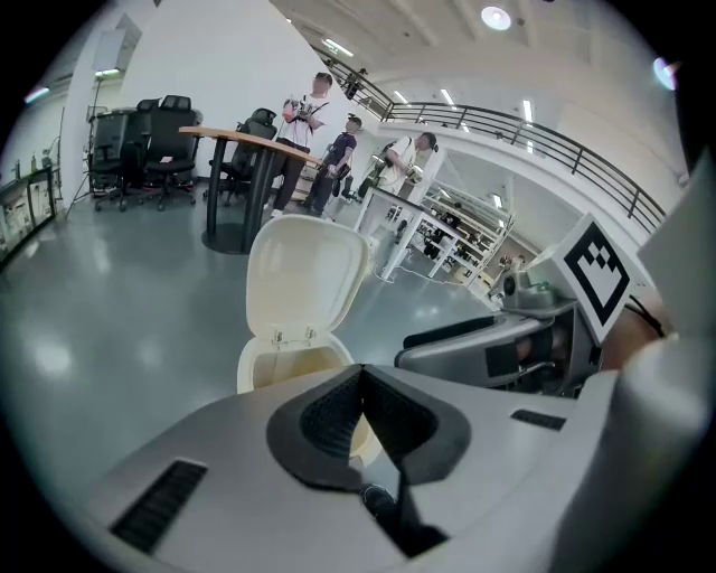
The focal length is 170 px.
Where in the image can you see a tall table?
[241, 140]

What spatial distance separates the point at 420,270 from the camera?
2433mm

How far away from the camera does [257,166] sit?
30.38 inches

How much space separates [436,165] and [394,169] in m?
2.279

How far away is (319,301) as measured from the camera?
12.01 inches

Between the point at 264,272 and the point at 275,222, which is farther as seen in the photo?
the point at 264,272

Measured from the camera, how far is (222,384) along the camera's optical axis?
45.4 centimetres

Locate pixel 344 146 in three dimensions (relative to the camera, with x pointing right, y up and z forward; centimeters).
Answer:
(-19.9, 185.2, 185.4)

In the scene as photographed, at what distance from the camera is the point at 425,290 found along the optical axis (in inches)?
74.85

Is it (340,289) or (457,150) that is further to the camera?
(457,150)

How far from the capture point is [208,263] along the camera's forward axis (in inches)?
32.69

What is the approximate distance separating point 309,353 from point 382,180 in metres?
2.028

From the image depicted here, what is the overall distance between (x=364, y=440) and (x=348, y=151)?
2637mm

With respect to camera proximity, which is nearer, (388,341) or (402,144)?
(388,341)

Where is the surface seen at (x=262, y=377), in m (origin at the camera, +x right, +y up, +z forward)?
(-0.233, -0.222, 0.346)

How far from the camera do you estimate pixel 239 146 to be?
1217 mm

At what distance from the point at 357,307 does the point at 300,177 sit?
108.42 inches

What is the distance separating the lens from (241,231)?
1.228m
